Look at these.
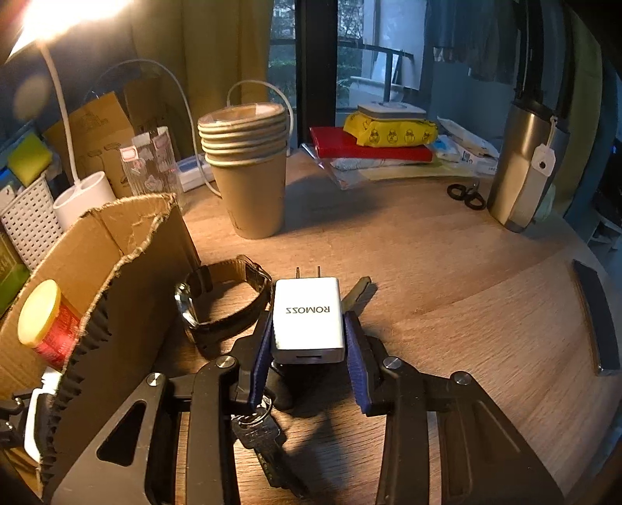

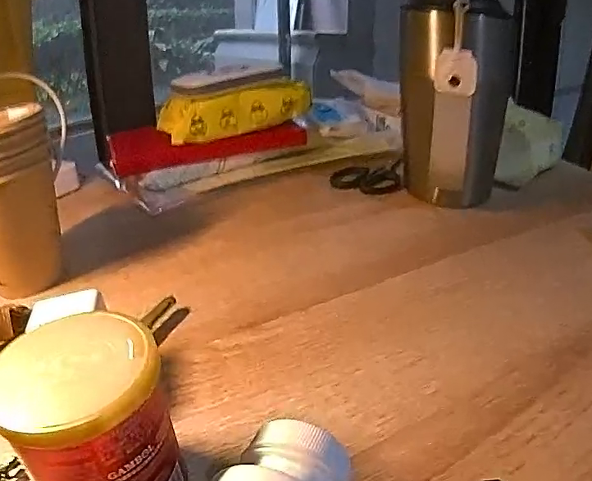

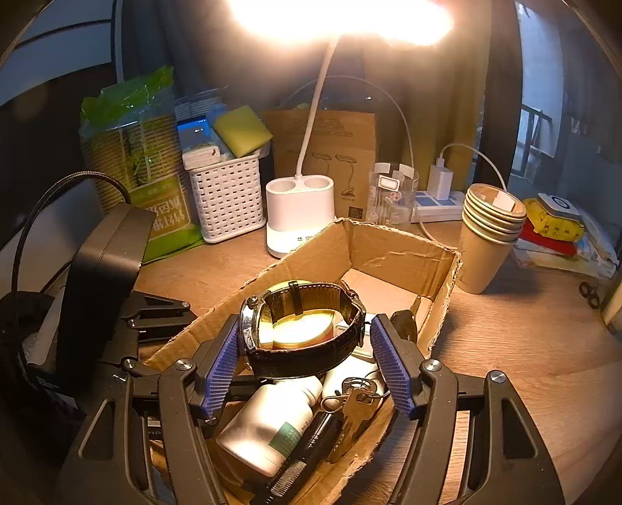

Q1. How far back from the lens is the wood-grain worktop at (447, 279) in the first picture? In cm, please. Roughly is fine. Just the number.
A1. 18

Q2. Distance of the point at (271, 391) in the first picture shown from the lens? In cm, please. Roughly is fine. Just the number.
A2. 11

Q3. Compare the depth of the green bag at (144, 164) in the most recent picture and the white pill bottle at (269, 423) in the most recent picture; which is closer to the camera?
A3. white pill bottle

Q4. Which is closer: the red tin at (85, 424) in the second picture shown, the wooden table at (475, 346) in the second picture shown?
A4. red tin

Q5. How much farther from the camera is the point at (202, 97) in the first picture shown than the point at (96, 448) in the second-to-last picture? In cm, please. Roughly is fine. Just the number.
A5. 16

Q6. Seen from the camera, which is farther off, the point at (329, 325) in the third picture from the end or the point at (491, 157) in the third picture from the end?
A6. point at (491, 157) in the third picture from the end

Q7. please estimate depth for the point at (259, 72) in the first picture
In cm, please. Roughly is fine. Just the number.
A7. 28

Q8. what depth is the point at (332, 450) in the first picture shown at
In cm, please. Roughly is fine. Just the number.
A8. 10

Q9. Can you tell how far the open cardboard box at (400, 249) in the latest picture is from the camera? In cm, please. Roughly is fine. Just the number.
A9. 22

